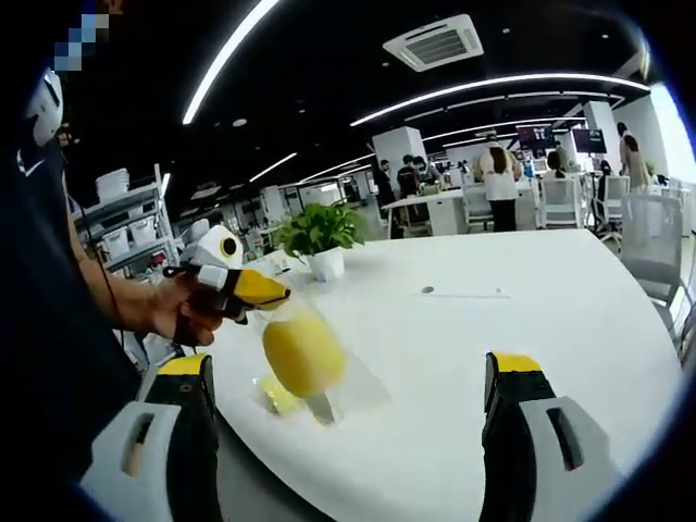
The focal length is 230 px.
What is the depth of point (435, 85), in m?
2.899
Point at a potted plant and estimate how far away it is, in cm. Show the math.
Position in the image: (322, 231)
Opposite edges: (305, 256), (347, 206)
Span in the image = sqrt((347 - 305)**2 + (256 - 206)**2) = 65 px
True span ~ 26.4 cm
Distance = focal length * true span / span in the image = 230 * 26.4 / 65 = 93.4 cm
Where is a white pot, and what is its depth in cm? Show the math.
Position in the image: (327, 265)
Opposite edges: (312, 270), (343, 261)
Span in the image = sqrt((343 - 312)**2 + (270 - 261)**2) = 32 px
True span ~ 13.1 cm
Distance = focal length * true span / span in the image = 230 * 13.1 / 32 = 94.2 cm
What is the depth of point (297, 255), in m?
1.033
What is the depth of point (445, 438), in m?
0.215
